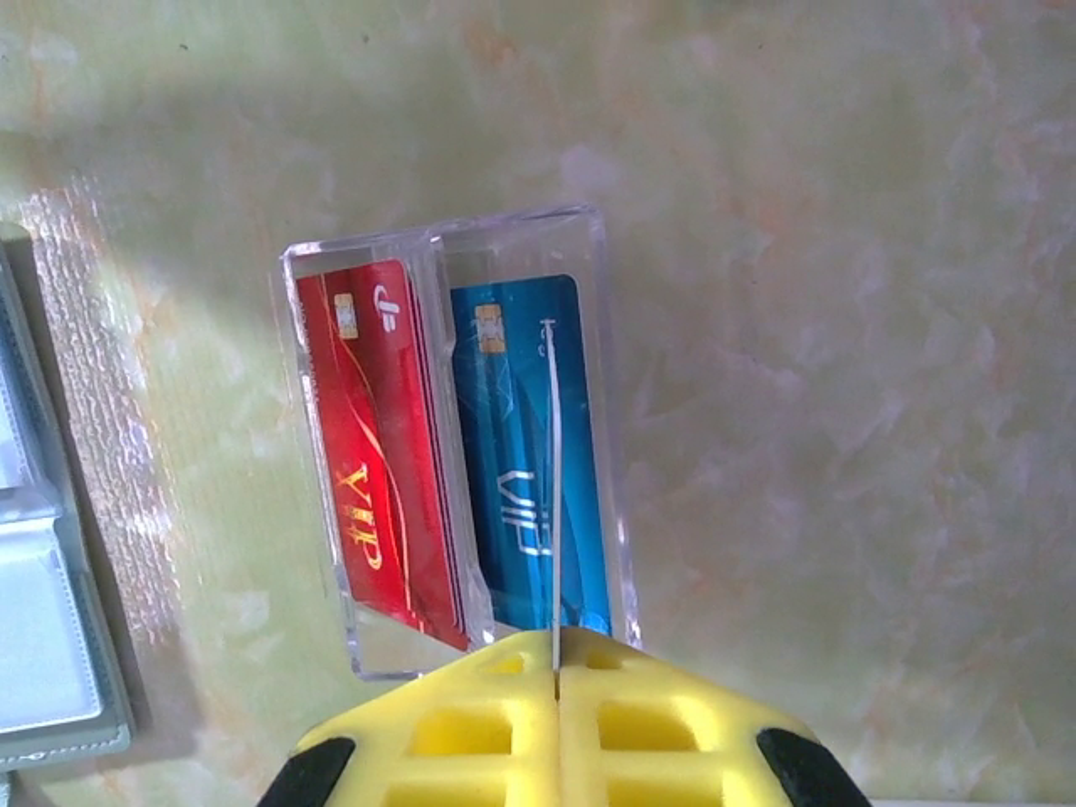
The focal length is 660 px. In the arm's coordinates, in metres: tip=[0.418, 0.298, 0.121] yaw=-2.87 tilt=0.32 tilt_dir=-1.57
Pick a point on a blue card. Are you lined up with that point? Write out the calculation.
Blue card: pixel (513, 456)
Spot straight below the gripper: (534, 551)
Gap right in the image: about -0.004 m
Gap up in the image: about 0.020 m
Image right, in the arm's axes = (cos(yaw), sin(yaw)) = (cos(-2.87), sin(-2.87)) = (-0.963, -0.268)
Image up, in the arm's axes = (-sin(yaw), cos(yaw)) = (0.268, -0.963)
Move = gap right * image right + gap up * image up = -0.004 * (-0.963, -0.268) + 0.020 * (0.268, -0.963) = (0.009, -0.018) m
New position = tip + move = (0.418, 0.298) + (0.009, -0.018) = (0.427, 0.280) m
Distance to move = sqrt(0.009^2 + (-0.018)^2) = 0.02012 m
Lined up (within 0.02 m)? 0.02012 >= 0.02, so no
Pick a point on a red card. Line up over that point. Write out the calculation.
Red card: pixel (379, 456)
Spot straight below the gripper: (534, 551)
Gap right in the image: about -0.036 m
Gap up in the image: about 0.016 m
Image right, in the arm's axes = (cos(yaw), sin(yaw)) = (cos(-2.87), sin(-2.87)) = (-0.963, -0.268)
Image up, in the arm's axes = (-sin(yaw), cos(yaw)) = (0.268, -0.963)
Move = gap right * image right + gap up * image up = -0.036 * (-0.963, -0.268) + 0.016 * (0.268, -0.963) = (0.039, -0.006) m
New position = tip + move = (0.418, 0.298) + (0.039, -0.006) = (0.457, 0.292) m
Distance to move = sqrt(0.039^2 + (-0.006)^2) = 0.039 m
Already lined up (within 0.02 m)? 0.039 >= 0.02, so no
